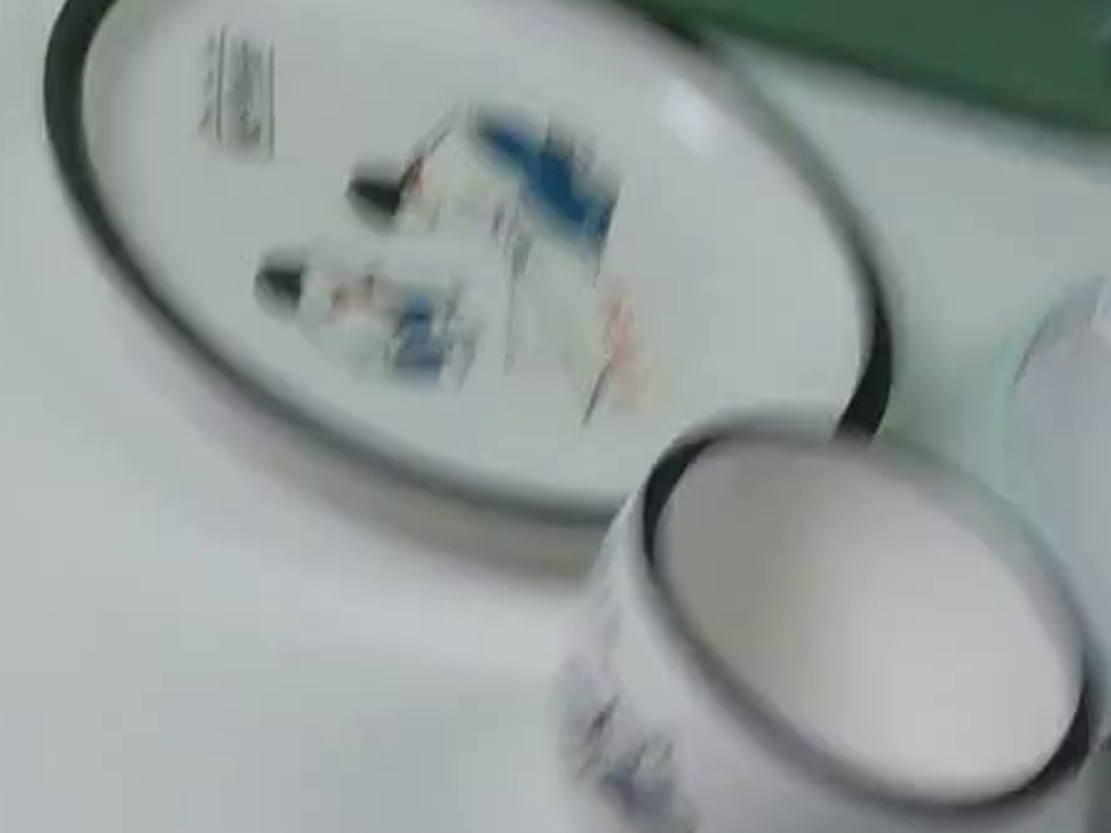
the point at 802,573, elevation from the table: 4 centimetres
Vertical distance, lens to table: 32 centimetres
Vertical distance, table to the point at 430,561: 0 centimetres
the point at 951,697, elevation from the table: 5 centimetres
